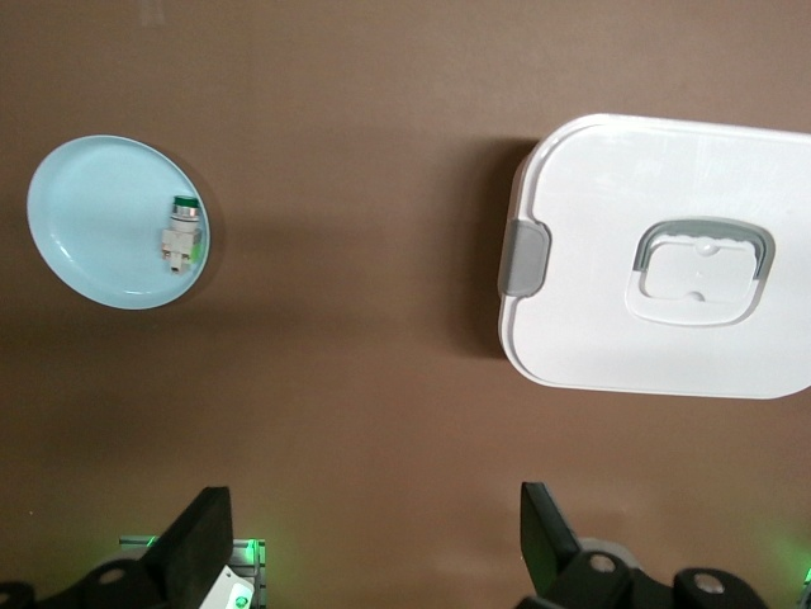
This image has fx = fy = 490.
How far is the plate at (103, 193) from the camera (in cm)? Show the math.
Actual size ≈ 18.0 cm
Edge pixels: (61, 279), (174, 165)
Apparent size = √((174 − 61)² + (279 − 165)²) = 161 px
Depth = focal length × actual size / apparent size = 490 × 18.0 / 161 = 54.8 cm
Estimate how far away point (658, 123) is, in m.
0.386
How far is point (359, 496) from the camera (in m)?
0.666
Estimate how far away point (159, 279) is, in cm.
55.1
